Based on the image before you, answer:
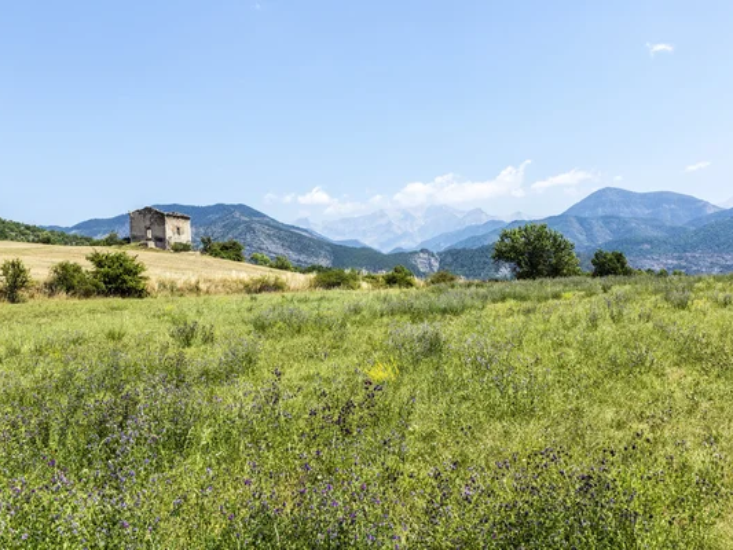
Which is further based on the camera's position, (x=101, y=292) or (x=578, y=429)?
(x=101, y=292)

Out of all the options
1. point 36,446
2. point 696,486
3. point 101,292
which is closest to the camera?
point 696,486

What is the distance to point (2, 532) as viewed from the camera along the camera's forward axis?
106 inches

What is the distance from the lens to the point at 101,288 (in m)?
24.3

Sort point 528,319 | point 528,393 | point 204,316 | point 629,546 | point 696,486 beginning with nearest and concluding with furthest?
point 629,546
point 696,486
point 528,393
point 528,319
point 204,316

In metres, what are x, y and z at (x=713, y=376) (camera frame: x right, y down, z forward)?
(5.39, 1.58, 6.27)

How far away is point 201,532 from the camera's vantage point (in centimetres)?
317

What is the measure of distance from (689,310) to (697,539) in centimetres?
1038

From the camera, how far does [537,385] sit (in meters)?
5.99

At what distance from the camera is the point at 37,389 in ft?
20.7

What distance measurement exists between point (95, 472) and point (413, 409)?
147 inches

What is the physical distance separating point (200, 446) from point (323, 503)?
6.60 feet

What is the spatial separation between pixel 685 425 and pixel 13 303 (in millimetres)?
27282

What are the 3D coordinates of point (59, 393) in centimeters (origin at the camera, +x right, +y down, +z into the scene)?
(-484, 188, 620)

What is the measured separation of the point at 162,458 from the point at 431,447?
3.01 m

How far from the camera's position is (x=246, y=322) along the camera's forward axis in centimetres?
1333

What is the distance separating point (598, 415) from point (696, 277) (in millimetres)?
19533

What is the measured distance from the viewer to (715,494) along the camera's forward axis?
11.4 ft

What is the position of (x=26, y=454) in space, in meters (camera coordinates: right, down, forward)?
(-3.40, 1.80, 3.92)

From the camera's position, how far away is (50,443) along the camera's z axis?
443 cm

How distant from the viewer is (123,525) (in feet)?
9.54

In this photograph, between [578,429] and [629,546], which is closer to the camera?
[629,546]

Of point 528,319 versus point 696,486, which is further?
point 528,319
